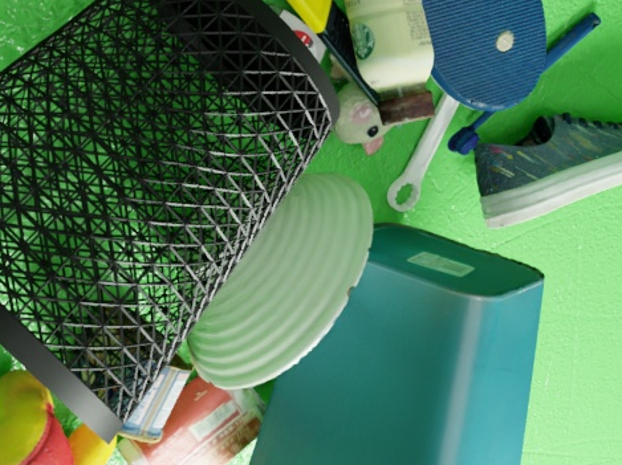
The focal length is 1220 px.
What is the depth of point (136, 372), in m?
0.85
